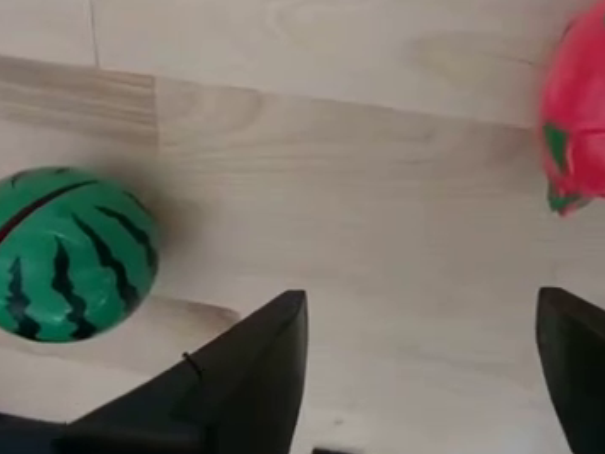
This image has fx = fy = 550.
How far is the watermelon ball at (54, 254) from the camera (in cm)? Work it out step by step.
Physical size ~ 5.6 cm
Edge pixels: (54, 169), (54, 340)
Size in the image = 340 - 169 = 171 px
Distance = focal length * physical size / size in the image = 550 * 5.6 / 171 = 18.0 cm
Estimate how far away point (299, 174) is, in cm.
20.2
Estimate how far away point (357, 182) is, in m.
0.201
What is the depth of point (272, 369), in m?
0.080
